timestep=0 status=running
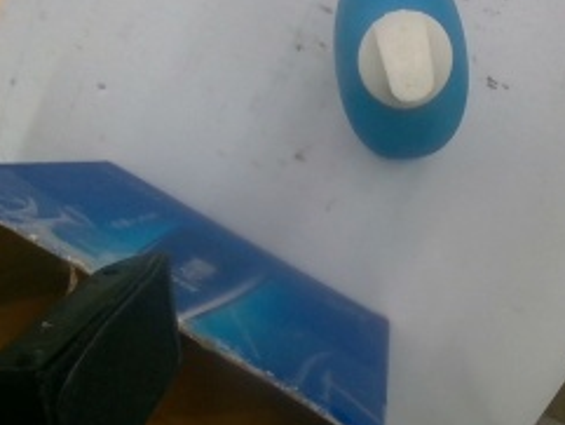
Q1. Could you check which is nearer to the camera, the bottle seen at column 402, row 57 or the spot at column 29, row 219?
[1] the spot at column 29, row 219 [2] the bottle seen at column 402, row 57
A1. [2]

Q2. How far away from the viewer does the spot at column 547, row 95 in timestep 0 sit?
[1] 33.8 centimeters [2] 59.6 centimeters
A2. [1]

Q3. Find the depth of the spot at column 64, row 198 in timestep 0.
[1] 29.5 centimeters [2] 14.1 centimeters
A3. [1]

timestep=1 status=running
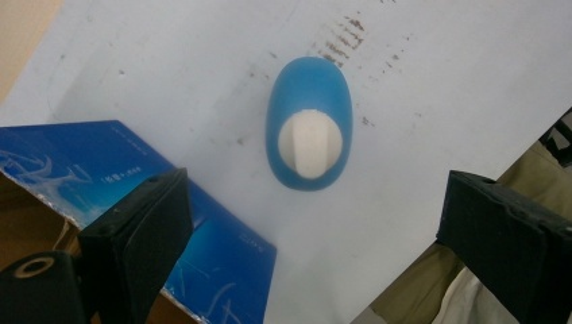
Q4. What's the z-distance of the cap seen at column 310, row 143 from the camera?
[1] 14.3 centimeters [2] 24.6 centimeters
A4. [1]

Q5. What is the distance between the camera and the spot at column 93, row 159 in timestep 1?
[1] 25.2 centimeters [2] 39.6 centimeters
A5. [1]

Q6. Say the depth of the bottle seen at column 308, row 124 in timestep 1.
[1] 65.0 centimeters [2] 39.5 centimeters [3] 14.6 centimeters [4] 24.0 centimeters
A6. [3]

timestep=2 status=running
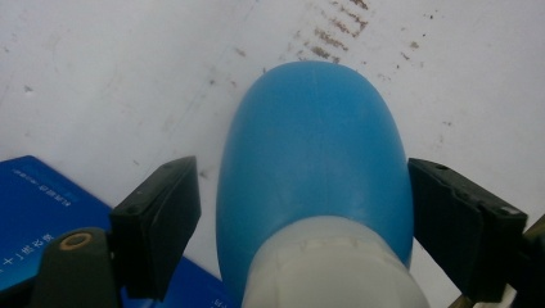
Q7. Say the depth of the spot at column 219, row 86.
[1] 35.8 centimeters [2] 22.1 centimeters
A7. [2]

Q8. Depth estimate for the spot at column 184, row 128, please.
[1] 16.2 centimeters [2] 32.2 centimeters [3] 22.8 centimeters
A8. [3]

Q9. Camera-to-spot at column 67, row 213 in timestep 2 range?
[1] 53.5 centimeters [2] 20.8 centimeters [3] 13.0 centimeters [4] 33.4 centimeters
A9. [2]

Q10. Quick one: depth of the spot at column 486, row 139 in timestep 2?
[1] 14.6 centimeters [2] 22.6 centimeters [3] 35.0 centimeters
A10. [2]

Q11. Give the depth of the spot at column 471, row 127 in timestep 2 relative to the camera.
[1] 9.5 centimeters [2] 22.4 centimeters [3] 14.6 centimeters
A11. [2]

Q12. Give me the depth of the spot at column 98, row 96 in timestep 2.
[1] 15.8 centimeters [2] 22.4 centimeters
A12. [2]

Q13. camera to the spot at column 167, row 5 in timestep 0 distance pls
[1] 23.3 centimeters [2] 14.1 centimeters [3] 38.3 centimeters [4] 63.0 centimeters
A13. [3]

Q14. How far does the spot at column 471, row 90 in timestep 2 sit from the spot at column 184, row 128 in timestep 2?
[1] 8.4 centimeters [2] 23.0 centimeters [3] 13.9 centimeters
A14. [2]

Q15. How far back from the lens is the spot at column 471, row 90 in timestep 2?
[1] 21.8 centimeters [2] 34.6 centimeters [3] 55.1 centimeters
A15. [1]

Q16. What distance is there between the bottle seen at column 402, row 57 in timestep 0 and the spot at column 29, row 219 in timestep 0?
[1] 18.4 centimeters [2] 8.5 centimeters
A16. [1]

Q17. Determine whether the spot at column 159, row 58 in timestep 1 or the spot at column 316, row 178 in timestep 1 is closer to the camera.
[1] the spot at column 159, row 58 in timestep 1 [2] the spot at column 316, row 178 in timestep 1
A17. [2]

